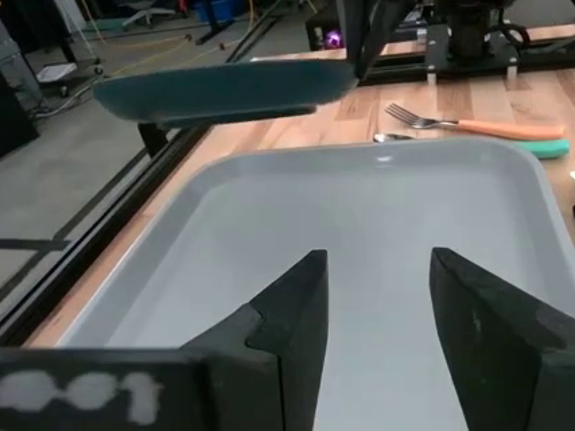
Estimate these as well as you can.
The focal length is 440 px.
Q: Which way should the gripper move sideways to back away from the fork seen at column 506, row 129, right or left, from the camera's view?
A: left
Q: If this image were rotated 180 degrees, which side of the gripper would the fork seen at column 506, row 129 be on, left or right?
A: left
